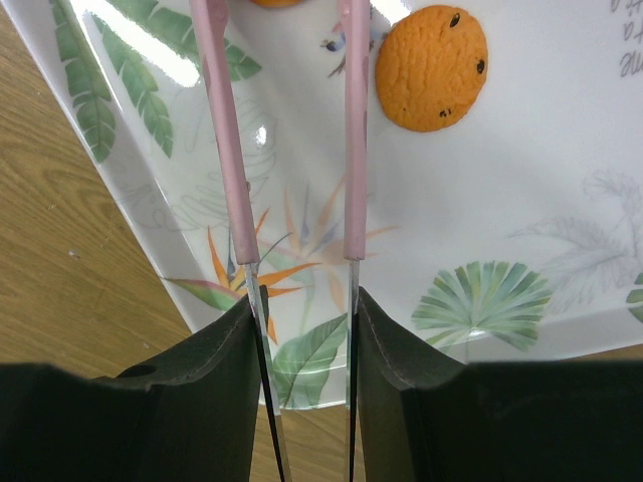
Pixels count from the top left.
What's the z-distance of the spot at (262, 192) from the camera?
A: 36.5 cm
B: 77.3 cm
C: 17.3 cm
C
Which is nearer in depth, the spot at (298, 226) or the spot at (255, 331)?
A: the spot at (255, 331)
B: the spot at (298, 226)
A
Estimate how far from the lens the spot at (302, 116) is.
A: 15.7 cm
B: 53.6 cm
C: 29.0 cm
A
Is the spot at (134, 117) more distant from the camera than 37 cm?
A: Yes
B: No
B
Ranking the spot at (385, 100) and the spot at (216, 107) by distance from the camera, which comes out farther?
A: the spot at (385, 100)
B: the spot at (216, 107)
A
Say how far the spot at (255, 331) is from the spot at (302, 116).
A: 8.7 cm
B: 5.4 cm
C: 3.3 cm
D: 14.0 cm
A
